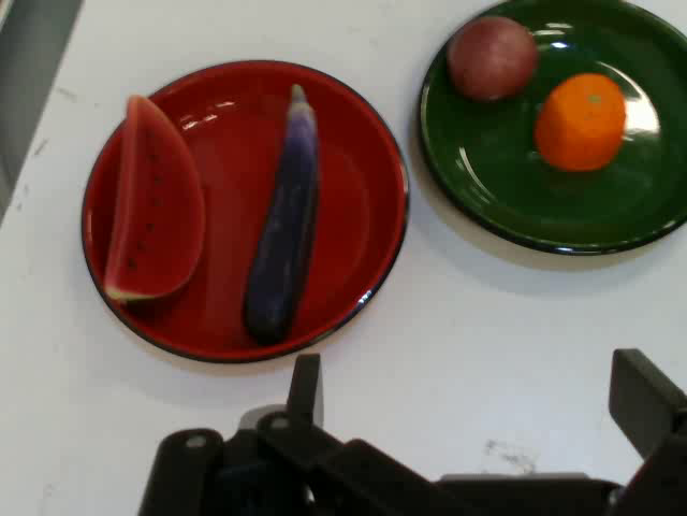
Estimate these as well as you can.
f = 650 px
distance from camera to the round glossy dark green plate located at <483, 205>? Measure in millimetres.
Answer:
476
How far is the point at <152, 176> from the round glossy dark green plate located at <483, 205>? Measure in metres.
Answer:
0.238
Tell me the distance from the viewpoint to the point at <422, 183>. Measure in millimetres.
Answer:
505
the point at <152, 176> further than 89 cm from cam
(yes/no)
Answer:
no
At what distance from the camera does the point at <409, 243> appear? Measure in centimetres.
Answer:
48.9
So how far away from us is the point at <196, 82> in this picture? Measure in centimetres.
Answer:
51.9
